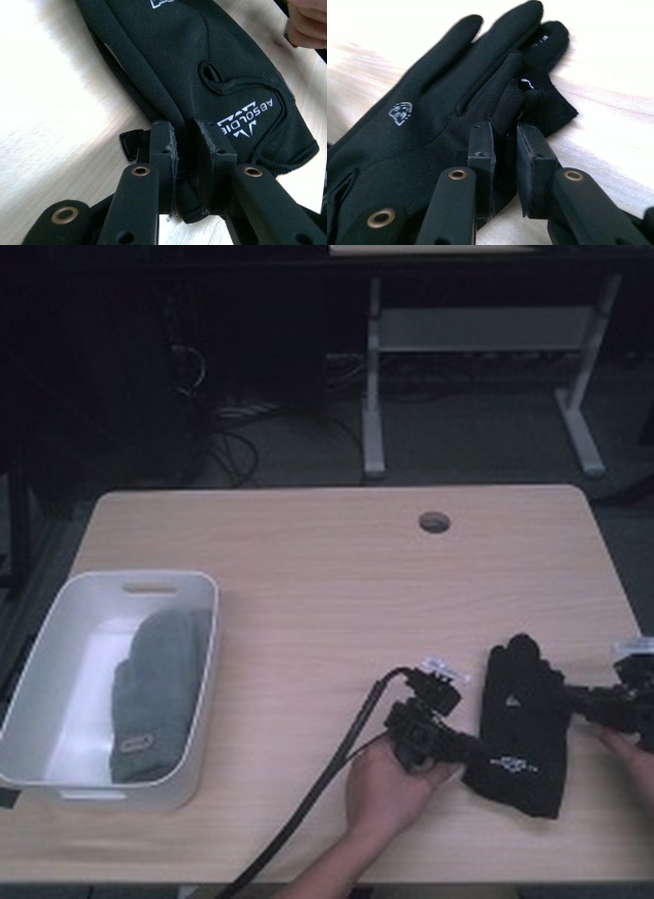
the glove at (433, 117) camera depth:
116 mm
nearer the camera, point (512, 80) or point (397, 73):
point (512, 80)
range to point (586, 96):
130 mm
front-most of point (335, 44), point (467, 13):
point (467, 13)
point (376, 60) range from camera:
204 mm
the glove at (433, 117) distance from point (376, 60):
129 mm
point (339, 108) observed depth:
188 mm
